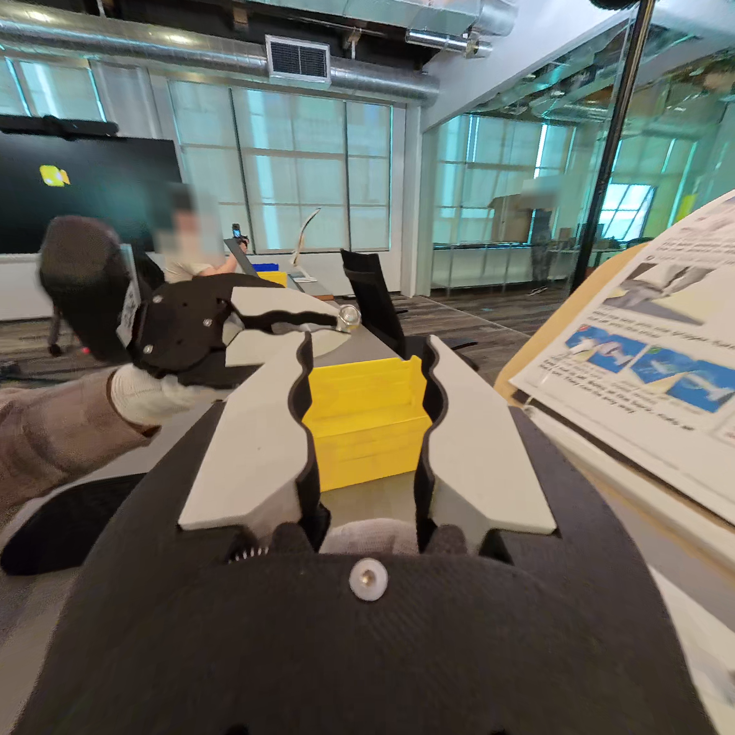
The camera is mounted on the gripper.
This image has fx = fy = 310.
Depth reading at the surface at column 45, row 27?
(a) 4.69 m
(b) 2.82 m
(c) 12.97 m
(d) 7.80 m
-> b
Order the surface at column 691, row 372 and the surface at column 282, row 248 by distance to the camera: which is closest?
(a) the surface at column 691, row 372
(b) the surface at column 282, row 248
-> a
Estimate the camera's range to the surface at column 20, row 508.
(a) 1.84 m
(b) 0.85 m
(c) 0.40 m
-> c
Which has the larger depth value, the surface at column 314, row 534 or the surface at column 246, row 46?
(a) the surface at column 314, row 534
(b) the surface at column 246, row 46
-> b
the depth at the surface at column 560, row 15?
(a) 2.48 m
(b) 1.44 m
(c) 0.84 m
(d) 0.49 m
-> a
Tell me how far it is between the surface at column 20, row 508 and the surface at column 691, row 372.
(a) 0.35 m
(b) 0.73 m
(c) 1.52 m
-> b
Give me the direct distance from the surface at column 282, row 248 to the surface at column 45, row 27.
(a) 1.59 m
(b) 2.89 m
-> b
